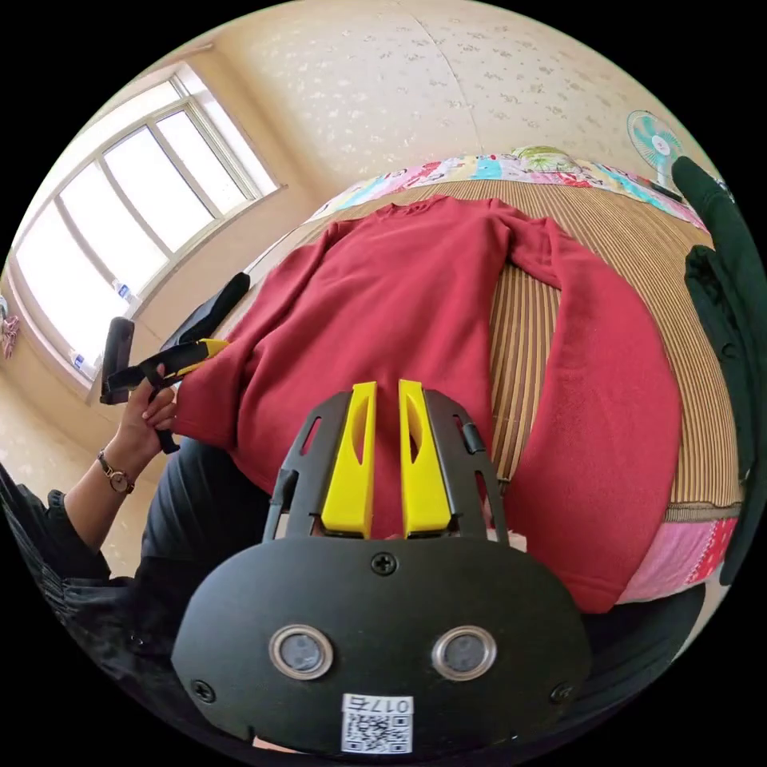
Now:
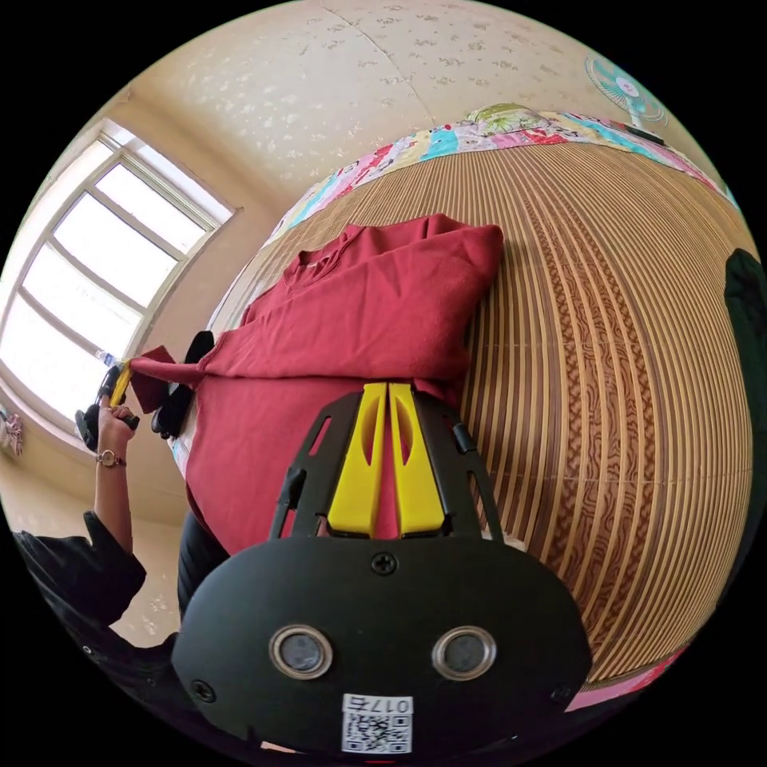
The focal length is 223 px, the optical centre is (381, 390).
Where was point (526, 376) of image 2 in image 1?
[552, 293]
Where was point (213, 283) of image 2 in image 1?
[244, 247]
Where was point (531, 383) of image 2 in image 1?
[555, 296]
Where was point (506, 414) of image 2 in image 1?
[541, 307]
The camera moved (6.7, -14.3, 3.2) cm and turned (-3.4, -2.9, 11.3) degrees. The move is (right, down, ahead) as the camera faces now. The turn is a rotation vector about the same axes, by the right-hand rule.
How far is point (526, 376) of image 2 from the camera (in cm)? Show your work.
Same point in image 1: (552, 293)
Lens distortion: too large to triangulate
Estimated depth ≈ 14.1 cm
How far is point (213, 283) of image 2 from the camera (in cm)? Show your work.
Same point in image 1: (244, 247)
Lens distortion: too large to triangulate
Estimated depth ≈ 121.2 cm
